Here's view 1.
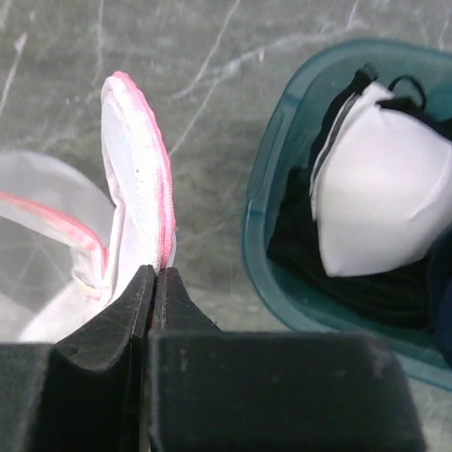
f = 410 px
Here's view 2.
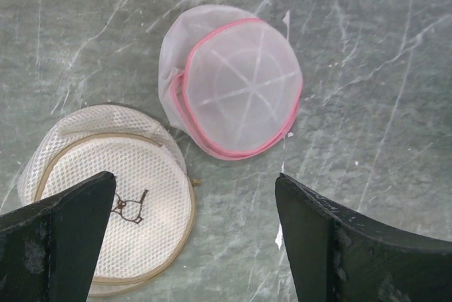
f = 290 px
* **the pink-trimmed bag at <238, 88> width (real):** 19.4 centimetres.
